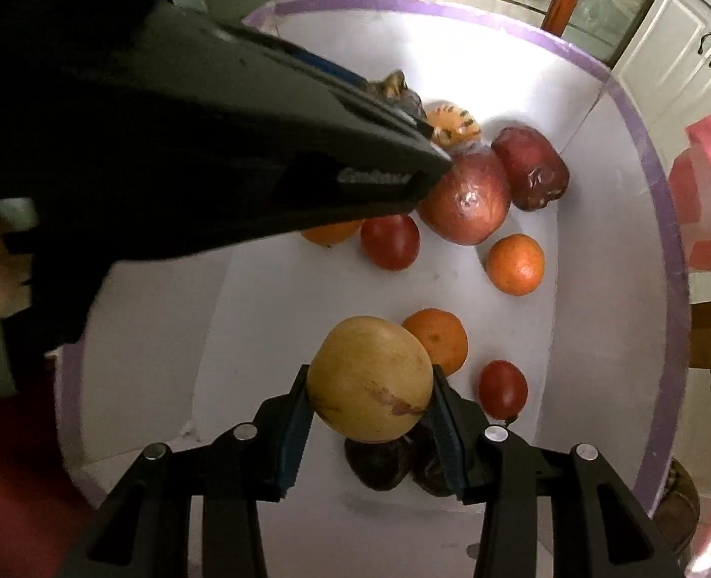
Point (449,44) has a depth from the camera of 162 mm.
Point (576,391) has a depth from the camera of 145 mm.
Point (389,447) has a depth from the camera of 156 mm.
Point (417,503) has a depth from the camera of 168 mm.
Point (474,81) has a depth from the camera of 186 mm.
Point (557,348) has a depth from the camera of 179 mm.
